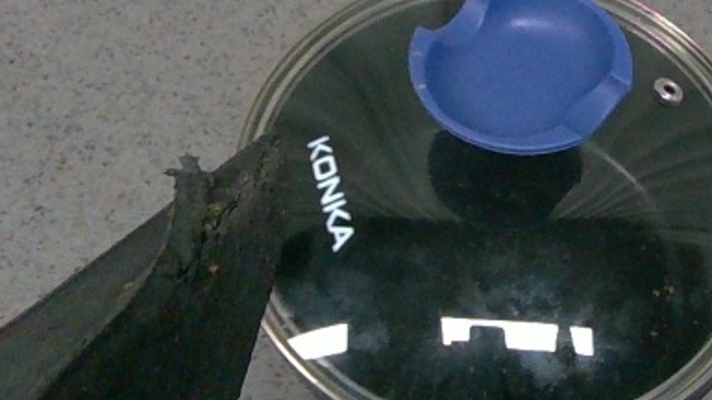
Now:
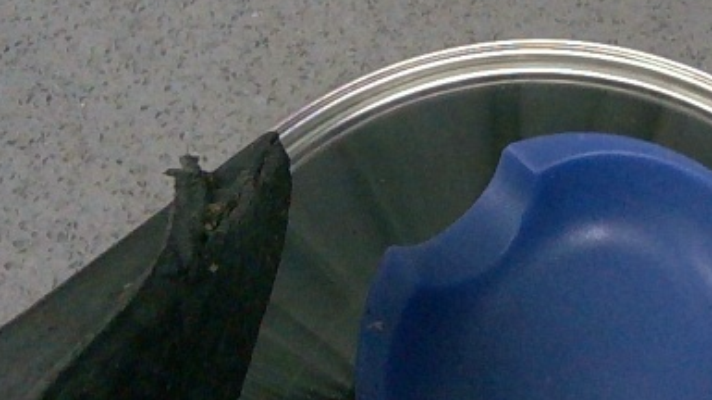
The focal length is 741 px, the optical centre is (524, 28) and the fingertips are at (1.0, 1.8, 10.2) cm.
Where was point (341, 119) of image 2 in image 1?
[350, 22]
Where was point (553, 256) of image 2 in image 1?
[499, 33]
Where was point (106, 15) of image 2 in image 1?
out of view
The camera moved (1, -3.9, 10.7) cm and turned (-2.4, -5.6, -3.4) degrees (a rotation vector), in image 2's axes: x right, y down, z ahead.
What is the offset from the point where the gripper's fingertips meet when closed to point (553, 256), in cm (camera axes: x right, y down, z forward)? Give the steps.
Match in image 1: (499, 33)
Lens distortion: small
Corrected for the turn = (499, 33) rotated by (2.4, 5.6, 3.4) degrees = (572, 3)
Shift in y = 3 - 256 = -253 px
Pixels from centre = 3 - 28 = -25 px
Depth = (focal length · move down - pixels from centre · move ahead) / shift = (741 · (-3.9) - (-25) · 10.7) / (-253) = (-2889.9 - (-267.5)) / (-253) = -2622.4 / (-253) = 10.4 cm
Right of the camera = (x - centre x) · depth / focal length = (553 - 524) · 10.4 / 741 = 0.4 cm
Down from the camera = (y - centre y) · depth / focal length = (256 - 28) · 10.4 / 741 = 3.2 cm
From the fingertips = (right, down, depth) - fingertips = (0.4, 3.2, 10.4) - (1.0, 1.8, 10.2) = (-0.6, 1.4, 0.2) cm
Between the fingers? maybe
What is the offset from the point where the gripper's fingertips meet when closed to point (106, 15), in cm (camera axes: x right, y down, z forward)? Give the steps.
Match in image 1: out of view, so can't triangulate
Estimated depth ≈ 29.6 cm
Right of the camera ≈ -16.9 cm
Down from the camera ≈ -0.5 cm
From the fingertips = (right, down, depth) - fingertips = (-16.9, -0.5, 29.6) - (1.0, 1.8, 10.2) = (-17.9, -2.3, 19.4) cm
Between the fingers? no
